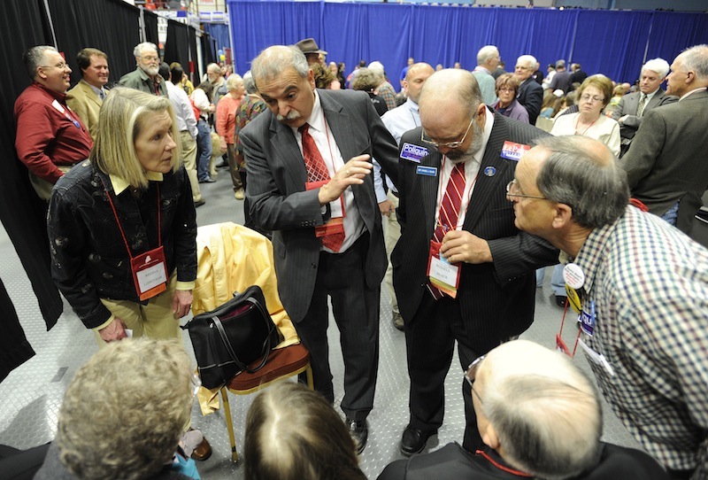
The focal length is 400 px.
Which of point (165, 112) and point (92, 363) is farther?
point (165, 112)

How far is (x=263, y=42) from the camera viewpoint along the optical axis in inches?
505

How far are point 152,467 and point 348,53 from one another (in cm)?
1455

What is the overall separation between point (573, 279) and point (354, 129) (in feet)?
3.41

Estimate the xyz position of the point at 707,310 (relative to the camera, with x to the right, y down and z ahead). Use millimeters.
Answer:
(716, 143, 817)

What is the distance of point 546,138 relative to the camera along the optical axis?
1180mm

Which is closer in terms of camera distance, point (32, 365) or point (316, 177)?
point (316, 177)

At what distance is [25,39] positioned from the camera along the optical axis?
3002mm

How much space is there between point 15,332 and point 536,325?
10.8 feet

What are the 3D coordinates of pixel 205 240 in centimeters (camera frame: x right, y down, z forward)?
(-78, 0, 212)

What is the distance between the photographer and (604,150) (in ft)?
3.52

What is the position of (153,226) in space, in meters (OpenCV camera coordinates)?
(-0.85, -0.06, 1.71)

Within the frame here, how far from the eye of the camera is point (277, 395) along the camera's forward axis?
0.87m

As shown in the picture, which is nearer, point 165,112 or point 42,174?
point 165,112

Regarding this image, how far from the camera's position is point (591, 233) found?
107 centimetres

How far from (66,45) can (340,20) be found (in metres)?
11.1

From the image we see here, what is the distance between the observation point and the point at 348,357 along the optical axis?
2027mm

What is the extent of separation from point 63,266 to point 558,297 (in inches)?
132

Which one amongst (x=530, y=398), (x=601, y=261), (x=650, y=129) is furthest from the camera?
(x=650, y=129)

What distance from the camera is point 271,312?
89.4 inches

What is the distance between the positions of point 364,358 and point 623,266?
4.34 ft

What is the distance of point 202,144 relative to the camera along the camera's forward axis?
20.4 ft

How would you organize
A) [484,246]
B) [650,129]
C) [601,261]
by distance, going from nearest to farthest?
[601,261] < [484,246] < [650,129]
